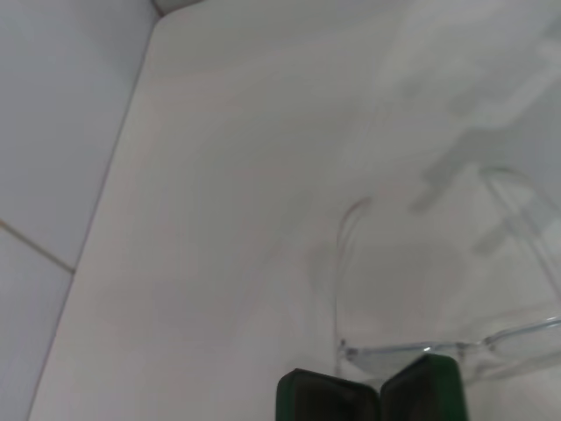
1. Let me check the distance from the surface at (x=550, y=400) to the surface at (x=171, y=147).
15.7 inches.
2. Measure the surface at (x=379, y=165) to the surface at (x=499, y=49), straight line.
5.5 inches.
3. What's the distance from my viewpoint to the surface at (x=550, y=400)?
11.5 inches.
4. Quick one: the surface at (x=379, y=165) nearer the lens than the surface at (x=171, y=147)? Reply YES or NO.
YES.
